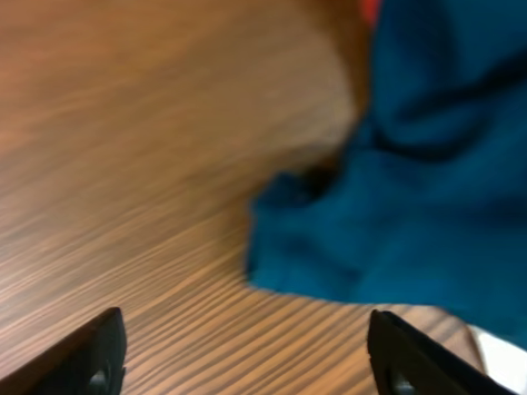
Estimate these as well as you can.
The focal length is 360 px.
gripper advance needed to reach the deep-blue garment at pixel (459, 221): 5 inches
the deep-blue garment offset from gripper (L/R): 5 inches to the right
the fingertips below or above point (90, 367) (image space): above
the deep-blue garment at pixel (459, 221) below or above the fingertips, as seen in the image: above
